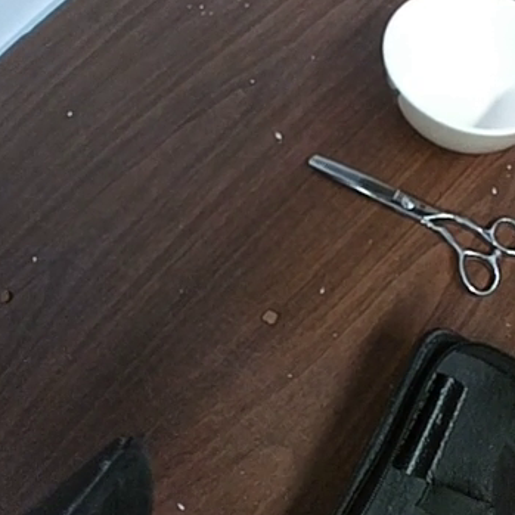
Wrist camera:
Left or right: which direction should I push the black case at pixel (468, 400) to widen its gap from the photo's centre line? right
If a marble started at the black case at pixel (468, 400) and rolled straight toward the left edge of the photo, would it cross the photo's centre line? yes
